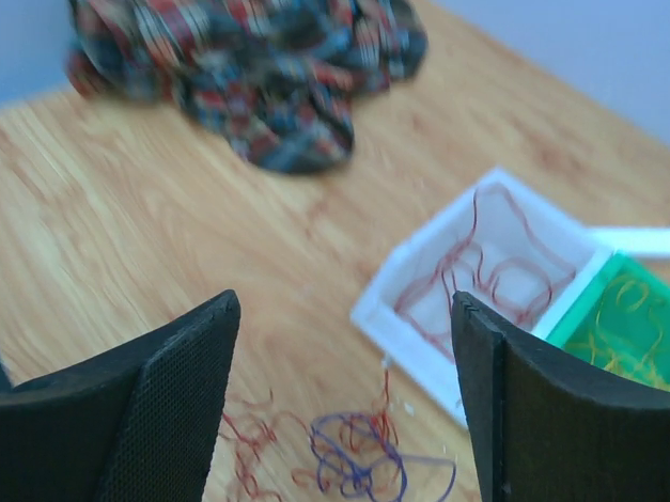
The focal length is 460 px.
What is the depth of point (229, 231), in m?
0.435
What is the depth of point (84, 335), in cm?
36.2
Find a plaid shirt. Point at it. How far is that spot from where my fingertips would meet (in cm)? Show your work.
Where the fingertips would meet: pixel (346, 303), depth ≈ 14.9 cm
Plaid shirt: pixel (263, 58), depth ≈ 48.0 cm
Forward = object depth - fingertip depth = 48.0 - 14.9 = 33.1 cm
Right of the fingertips ≈ -10.0 cm
Down from the fingertips ≈ -21.3 cm
Straight-line distance = √(forward² + right² + down²) = √(33.1² + (-10.0)² + (-21.3)²) = 40.6 cm
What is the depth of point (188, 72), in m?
0.485
